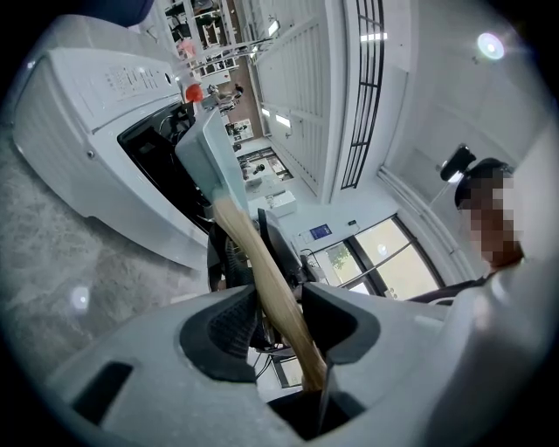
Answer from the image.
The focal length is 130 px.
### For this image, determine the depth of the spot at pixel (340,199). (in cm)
Roughly 339.9 cm

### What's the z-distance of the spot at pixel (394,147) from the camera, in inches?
Roughly 107.0 in

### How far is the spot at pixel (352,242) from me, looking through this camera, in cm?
Roughly 288.8 cm

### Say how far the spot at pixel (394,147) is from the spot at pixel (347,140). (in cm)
Roughly 215.8 cm

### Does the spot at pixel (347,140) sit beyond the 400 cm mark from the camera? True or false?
False

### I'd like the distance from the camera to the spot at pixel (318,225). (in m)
Roughly 3.038 m

